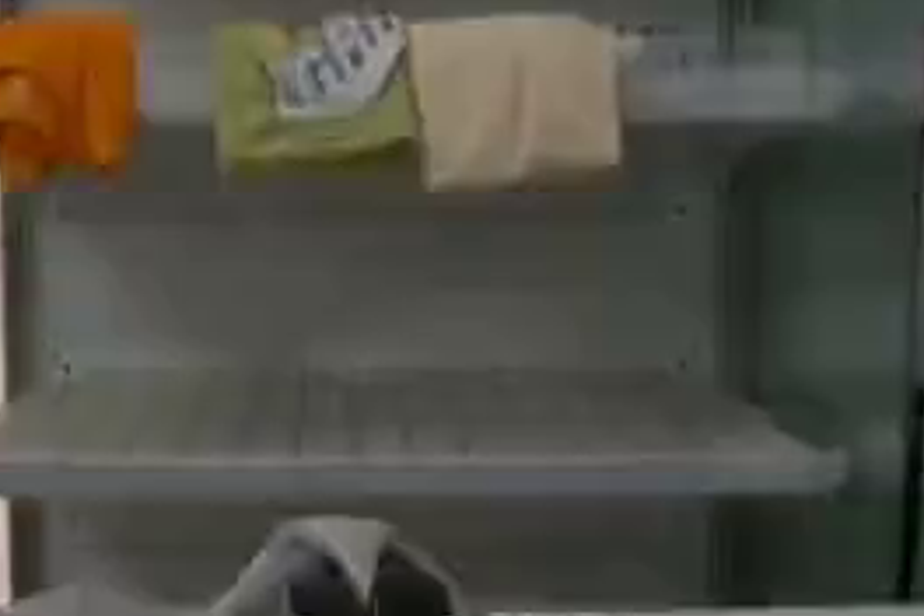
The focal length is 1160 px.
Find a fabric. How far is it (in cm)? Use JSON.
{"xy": [512, 71], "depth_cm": 109.0}
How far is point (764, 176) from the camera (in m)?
1.40
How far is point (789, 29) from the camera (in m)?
1.32
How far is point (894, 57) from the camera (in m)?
1.05
